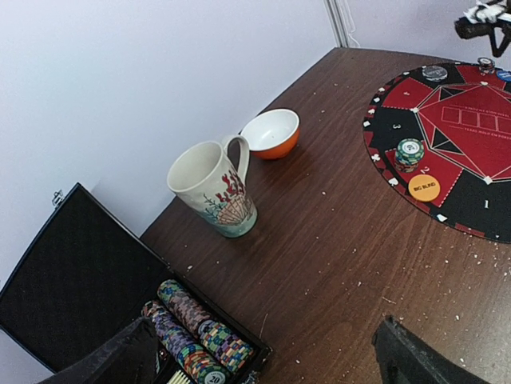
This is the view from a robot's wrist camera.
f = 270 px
<question>Express the orange disc's location in a fingertip-centered frame whose axes match the camera (x right, y down, z forward). Units: millimeters.</question>
<answer>(233, -69, 252)</answer>
